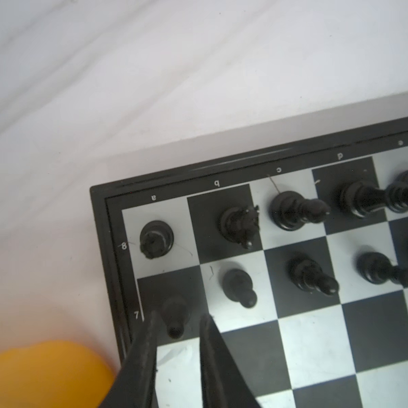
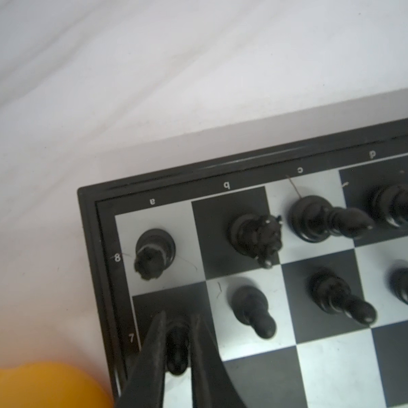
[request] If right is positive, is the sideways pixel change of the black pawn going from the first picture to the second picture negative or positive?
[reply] Positive.
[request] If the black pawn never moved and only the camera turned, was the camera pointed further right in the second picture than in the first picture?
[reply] No.
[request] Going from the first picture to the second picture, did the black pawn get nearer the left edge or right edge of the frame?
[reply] Right edge.
